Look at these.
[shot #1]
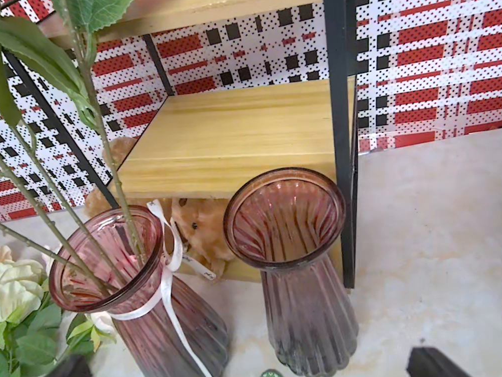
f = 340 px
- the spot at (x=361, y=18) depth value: 19.5 inches
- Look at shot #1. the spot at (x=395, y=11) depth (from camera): 19.2 inches
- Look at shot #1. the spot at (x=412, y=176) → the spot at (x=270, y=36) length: 12.1 inches
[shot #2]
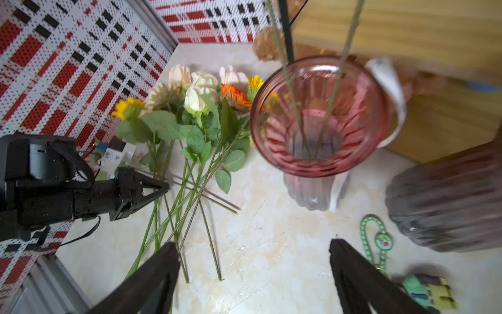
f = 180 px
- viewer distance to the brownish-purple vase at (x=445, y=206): 6.6 inches
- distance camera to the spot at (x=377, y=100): 4.8 inches
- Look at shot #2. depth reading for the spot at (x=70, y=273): 17.2 inches
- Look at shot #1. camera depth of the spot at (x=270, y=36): 20.2 inches
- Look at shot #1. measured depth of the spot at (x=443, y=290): 16.2 inches
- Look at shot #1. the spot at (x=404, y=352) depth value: 14.8 inches
